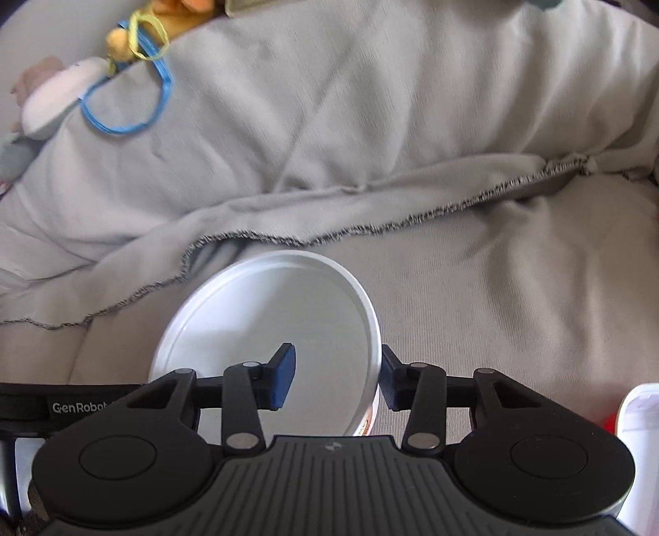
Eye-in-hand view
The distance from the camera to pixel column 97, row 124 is 29.3 cm.
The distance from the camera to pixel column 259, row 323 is 16.2 cm.
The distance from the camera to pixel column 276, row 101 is 30.5 cm.
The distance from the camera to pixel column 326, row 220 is 34.3 cm.
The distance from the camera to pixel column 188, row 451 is 5.1 cm.
